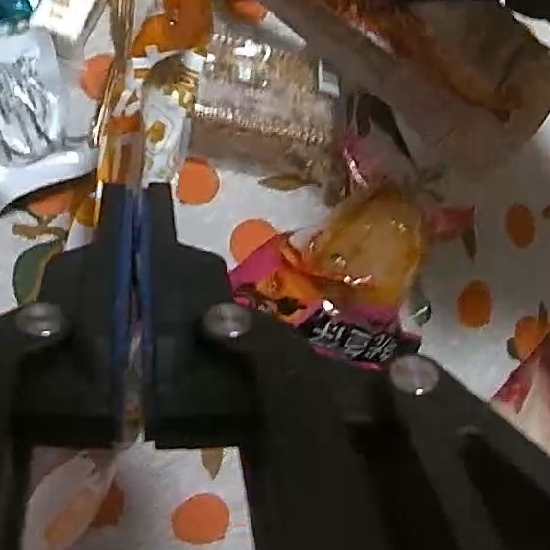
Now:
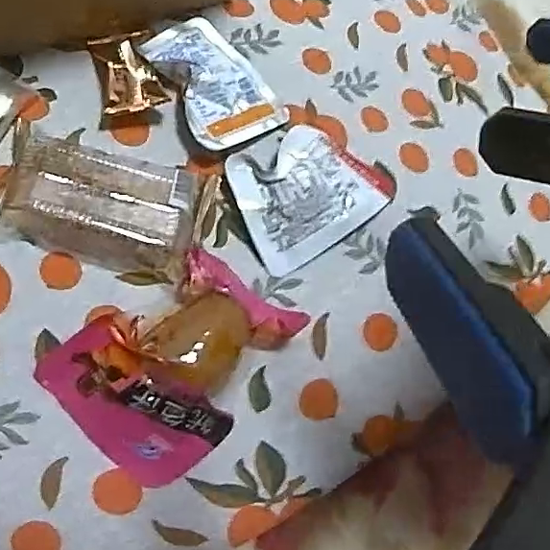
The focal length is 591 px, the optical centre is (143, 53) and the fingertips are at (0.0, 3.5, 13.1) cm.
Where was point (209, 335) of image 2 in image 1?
[397, 244]
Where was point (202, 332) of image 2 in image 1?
[388, 241]
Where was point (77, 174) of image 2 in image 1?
[210, 58]
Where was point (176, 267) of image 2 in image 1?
[323, 165]
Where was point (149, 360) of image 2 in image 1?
[331, 283]
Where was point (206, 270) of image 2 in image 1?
[364, 165]
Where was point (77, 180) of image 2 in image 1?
[211, 66]
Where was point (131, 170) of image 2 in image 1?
[265, 50]
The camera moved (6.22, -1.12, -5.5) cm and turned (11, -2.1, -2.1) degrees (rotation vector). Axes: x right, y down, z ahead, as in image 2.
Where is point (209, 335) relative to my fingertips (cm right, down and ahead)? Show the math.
Match in image 1: (397, 244)
Lens distortion: too large to triangulate
Depth by eye ≈ 21.5 cm
Right of the camera ≈ 2.6 cm
Down from the camera ≈ 11.2 cm
From the fingertips = (right, down, depth) - fingertips = (2.6, 11.2, 21.5) - (0.0, 3.5, 13.1) = (2.6, 7.7, 8.4) cm
Would the fingertips close on that exact spot? no
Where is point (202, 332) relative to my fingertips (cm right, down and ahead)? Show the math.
Match in image 1: (388, 241)
Lens distortion: too large to triangulate
Depth by eye ≈ 21.6 cm
Right of the camera ≈ 2.3 cm
Down from the camera ≈ 11.1 cm
From the fingertips = (right, down, depth) - fingertips = (2.3, 11.1, 21.6) - (0.0, 3.5, 13.1) = (2.3, 7.6, 8.5) cm
Would the fingertips close on that exact spot? no
